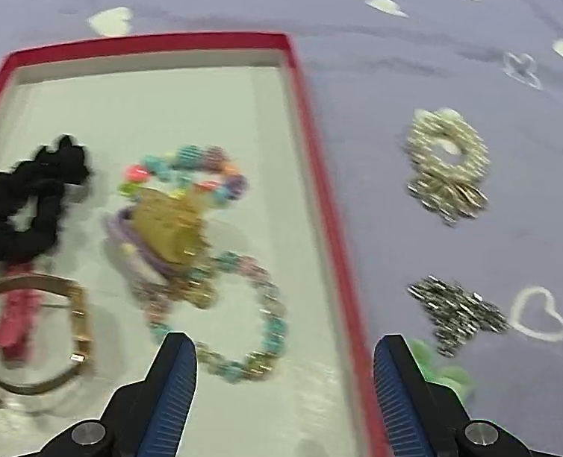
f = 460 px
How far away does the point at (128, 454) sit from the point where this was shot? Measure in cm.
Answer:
roughly 7.1 cm
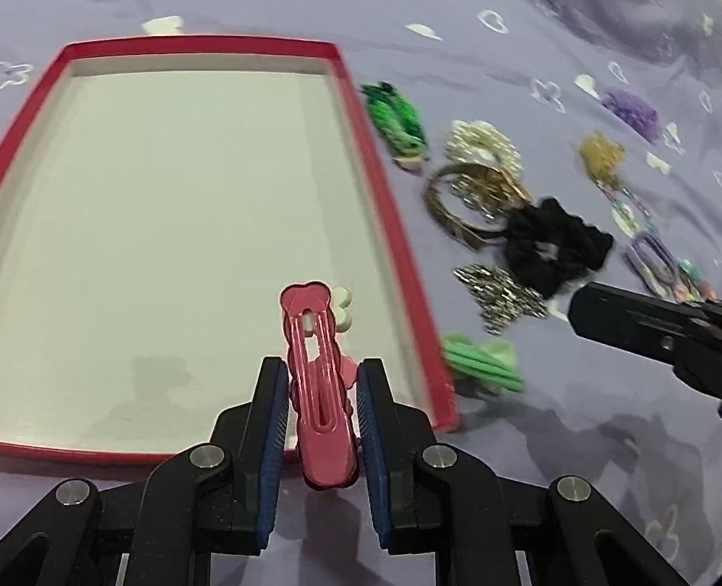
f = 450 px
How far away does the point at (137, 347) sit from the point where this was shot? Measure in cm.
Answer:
roughly 17.1 cm
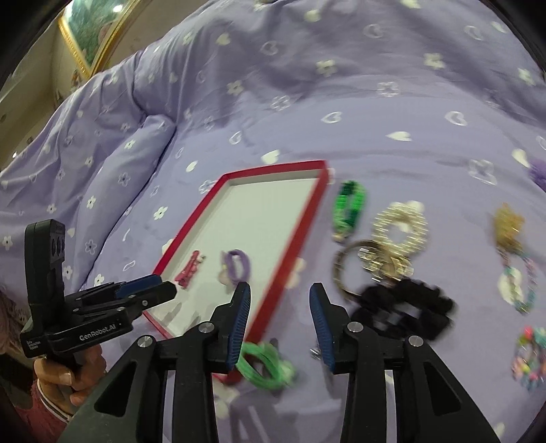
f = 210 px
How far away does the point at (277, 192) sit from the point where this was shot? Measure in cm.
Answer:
roughly 31.9 cm
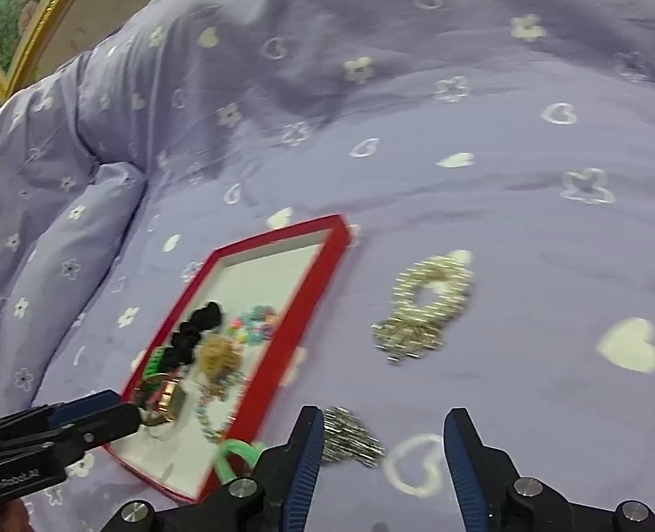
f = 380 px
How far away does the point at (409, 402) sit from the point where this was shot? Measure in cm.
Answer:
roughly 20.9 cm
